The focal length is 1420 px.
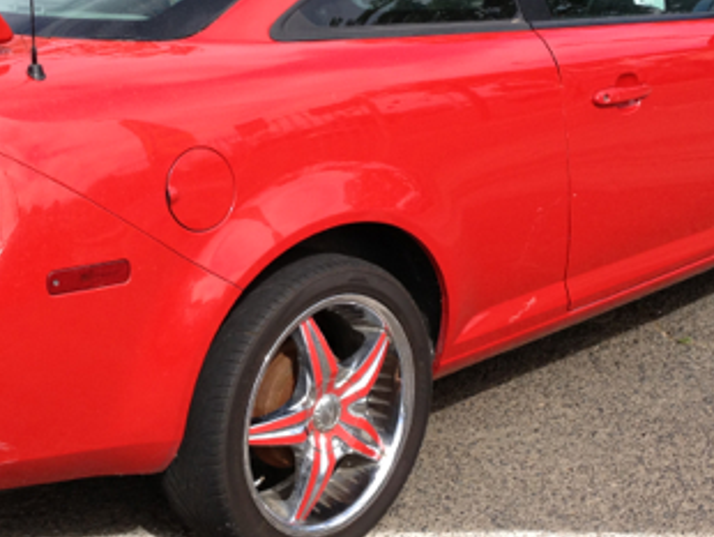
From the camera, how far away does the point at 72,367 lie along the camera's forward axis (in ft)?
9.12

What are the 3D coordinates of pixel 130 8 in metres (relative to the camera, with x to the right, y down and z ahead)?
(-0.53, -0.60, 3.24)

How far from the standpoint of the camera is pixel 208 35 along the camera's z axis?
10.2 ft

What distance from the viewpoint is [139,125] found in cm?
284

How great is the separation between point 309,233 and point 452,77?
0.63 metres

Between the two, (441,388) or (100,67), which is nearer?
(100,67)

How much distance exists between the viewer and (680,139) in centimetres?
408

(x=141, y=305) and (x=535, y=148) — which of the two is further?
(x=535, y=148)

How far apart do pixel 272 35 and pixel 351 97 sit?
8.9 inches

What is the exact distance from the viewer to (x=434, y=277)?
355 centimetres

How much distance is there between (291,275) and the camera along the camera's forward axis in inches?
121

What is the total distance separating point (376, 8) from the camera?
3399 millimetres

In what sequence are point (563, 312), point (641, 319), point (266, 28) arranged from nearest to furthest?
point (266, 28) < point (563, 312) < point (641, 319)

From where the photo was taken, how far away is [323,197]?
122 inches

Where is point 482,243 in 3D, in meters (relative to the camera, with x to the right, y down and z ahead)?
(0.31, -0.06, 3.56)

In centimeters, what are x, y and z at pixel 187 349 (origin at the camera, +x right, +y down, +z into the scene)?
(-35, 17, 291)

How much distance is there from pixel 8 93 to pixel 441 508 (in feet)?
5.14

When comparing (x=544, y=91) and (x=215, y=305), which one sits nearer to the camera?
(x=215, y=305)

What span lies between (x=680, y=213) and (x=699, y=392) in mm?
548

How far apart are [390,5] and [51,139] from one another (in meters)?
1.06

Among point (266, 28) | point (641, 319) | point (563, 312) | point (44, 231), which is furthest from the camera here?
point (641, 319)

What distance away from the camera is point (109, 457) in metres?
2.92

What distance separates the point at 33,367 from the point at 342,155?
2.83 feet
